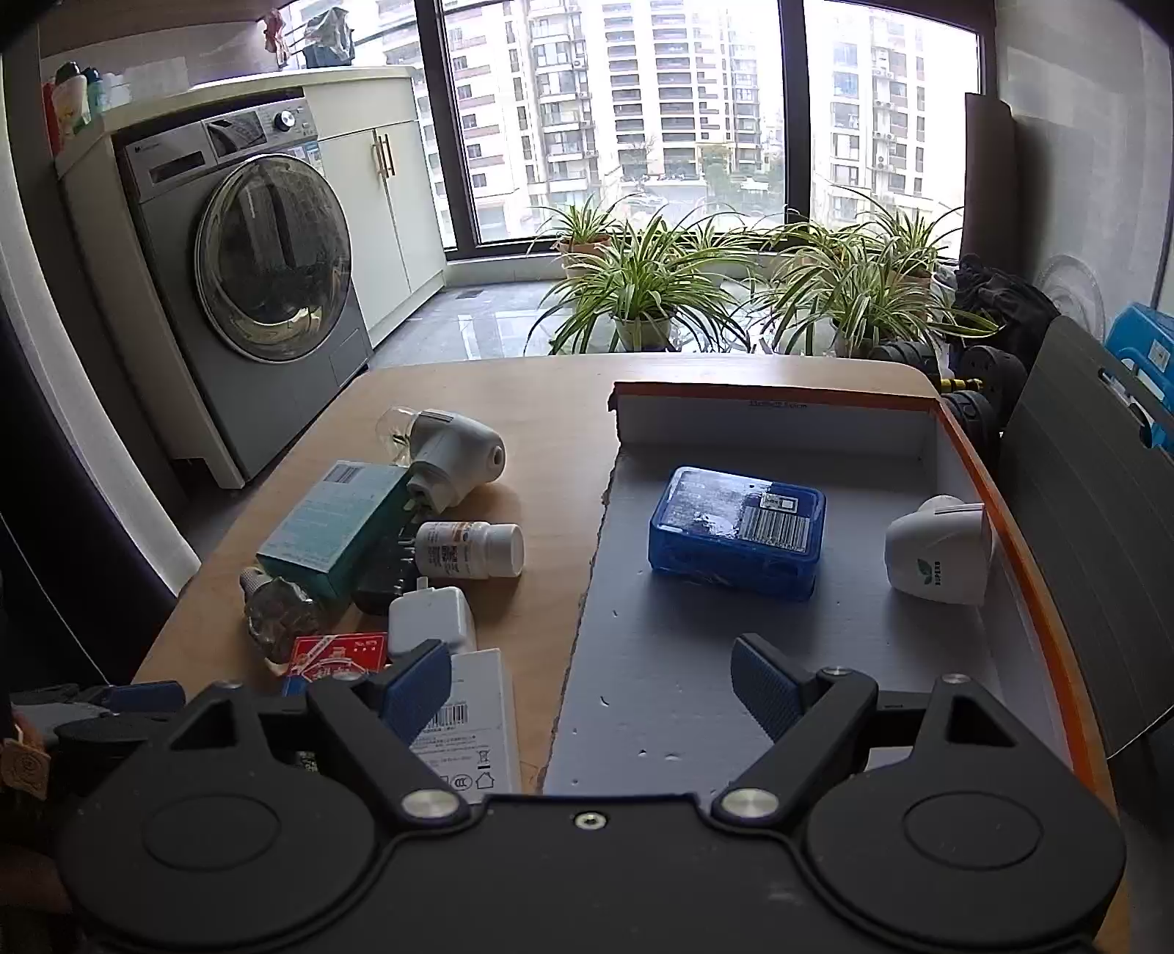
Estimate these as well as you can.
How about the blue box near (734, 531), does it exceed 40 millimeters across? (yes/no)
Yes

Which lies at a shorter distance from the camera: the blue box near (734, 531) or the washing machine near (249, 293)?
The blue box

